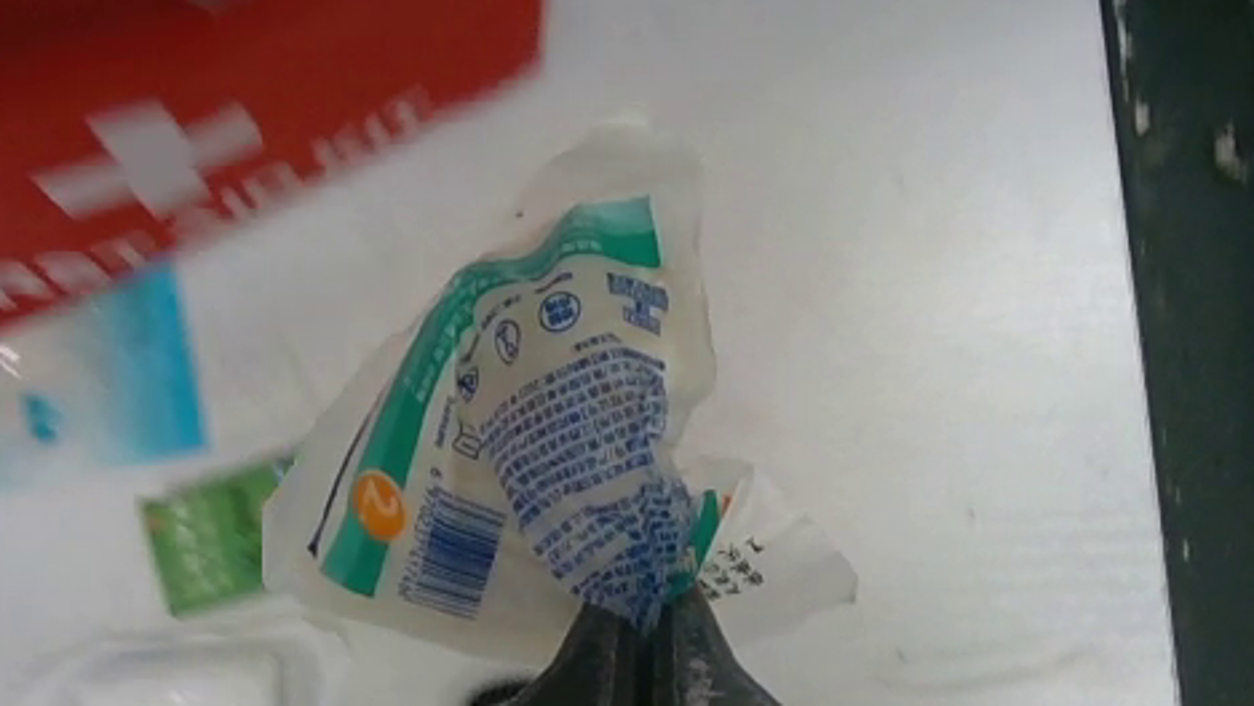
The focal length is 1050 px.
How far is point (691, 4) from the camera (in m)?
0.276
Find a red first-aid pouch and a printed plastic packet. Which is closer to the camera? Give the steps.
Red first-aid pouch: pixel (25, 119), depth ≈ 16.0 cm
Printed plastic packet: pixel (490, 485), depth ≈ 13.6 cm
Depths: 13.6 < 16.0
Closer: printed plastic packet
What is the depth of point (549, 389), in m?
0.128
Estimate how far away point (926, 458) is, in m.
0.262
